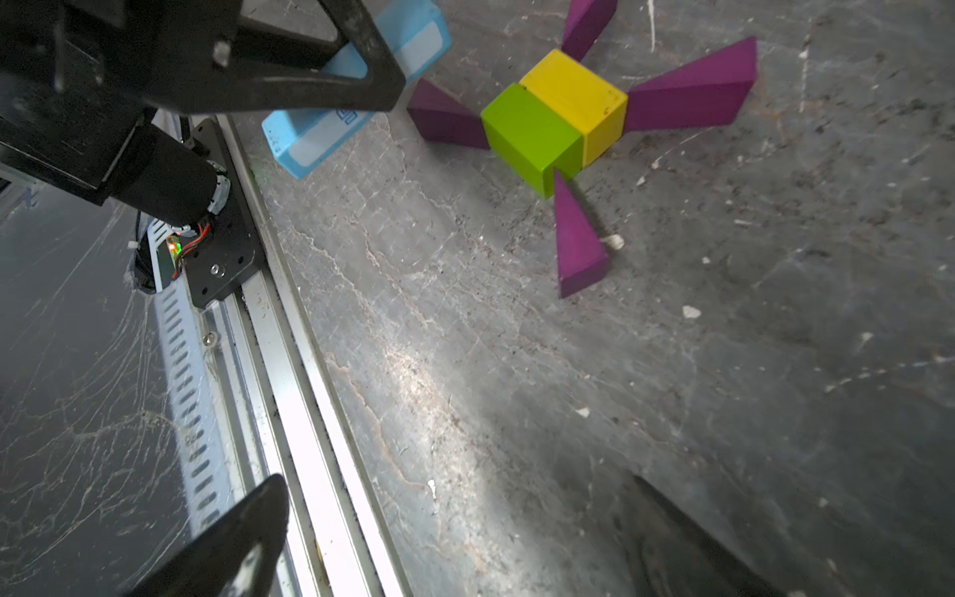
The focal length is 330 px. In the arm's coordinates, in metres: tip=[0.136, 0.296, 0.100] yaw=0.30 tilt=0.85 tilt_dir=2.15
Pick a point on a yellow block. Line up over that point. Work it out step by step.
Yellow block: at (585, 100)
Where the gripper would land: (513, 462)
Gap right in the picture ~ 0.055 m
Gap up in the picture ~ 0.177 m
Picture right, in the arm's axes = (cos(yaw), sin(yaw)) = (cos(0.30), sin(0.30)) = (0.955, 0.296)
Picture up, in the arm's axes = (-sin(yaw), cos(yaw)) = (-0.296, 0.955)
Move = gap right * picture right + gap up * picture up = 0.055 * (0.955, 0.296) + 0.177 * (-0.296, 0.955) = (0.000, 0.185) m
New position = tip + move = (0.136, 0.296) + (0.000, 0.185) = (0.136, 0.481) m
Length of the move = sqrt(0.000**2 + 0.185**2) = 0.185 m
Lined up before moving (within 0.02 m)? 0.185 >= 0.02, so no
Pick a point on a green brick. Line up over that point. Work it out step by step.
Green brick: at (532, 138)
Where the gripper would land: (513, 462)
Gap right in the picture ~ 0.024 m
Gap up in the picture ~ 0.161 m
Picture right, in the arm's axes = (cos(yaw), sin(yaw)) = (cos(0.30), sin(0.30)) = (0.955, 0.296)
Picture up, in the arm's axes = (-sin(yaw), cos(yaw)) = (-0.296, 0.955)
Move = gap right * picture right + gap up * picture up = 0.024 * (0.955, 0.296) + 0.161 * (-0.296, 0.955) = (-0.025, 0.161) m
New position = tip + move = (0.136, 0.296) + (-0.025, 0.161) = (0.111, 0.457) m
Length of the move = sqrt((-0.025)**2 + 0.161**2) = 0.163 m
Lined up before moving (within 0.02 m)? 0.163 >= 0.02, so no
